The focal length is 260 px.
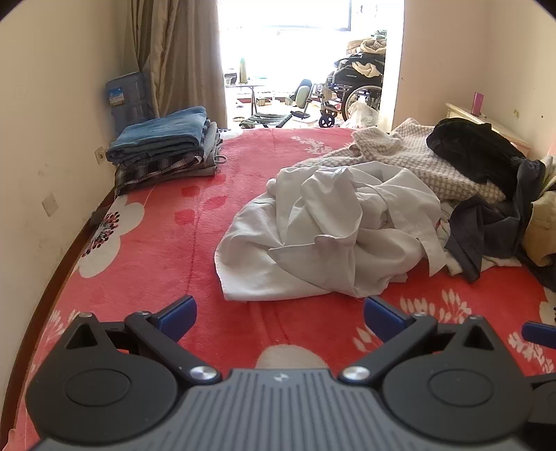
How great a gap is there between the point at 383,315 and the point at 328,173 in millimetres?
304

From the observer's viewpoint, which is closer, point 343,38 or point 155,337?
point 155,337

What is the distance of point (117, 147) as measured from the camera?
1.546 ft

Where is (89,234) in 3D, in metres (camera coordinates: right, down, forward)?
(-1.060, -0.016, 1.149)

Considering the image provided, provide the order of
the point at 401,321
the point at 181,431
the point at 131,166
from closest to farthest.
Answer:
the point at 181,431
the point at 401,321
the point at 131,166

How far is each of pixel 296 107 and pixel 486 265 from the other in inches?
89.03

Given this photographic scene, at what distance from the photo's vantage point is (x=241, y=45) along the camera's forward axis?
7.167 ft

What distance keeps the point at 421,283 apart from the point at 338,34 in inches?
116.02

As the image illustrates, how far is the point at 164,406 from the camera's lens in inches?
1.79

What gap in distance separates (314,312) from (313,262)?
0.210 feet

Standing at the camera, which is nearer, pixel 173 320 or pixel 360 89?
pixel 173 320

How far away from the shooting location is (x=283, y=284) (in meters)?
0.320

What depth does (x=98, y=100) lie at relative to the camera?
41.46 inches

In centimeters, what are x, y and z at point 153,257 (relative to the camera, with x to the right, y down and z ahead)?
(-20.4, 3.4, 37.9)

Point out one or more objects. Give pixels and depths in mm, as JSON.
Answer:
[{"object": "black garment", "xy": [476, 152], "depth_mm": 422}]

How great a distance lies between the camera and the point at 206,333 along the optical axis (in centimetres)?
28.6

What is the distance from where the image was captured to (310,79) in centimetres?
206.8

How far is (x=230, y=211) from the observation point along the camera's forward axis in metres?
0.466
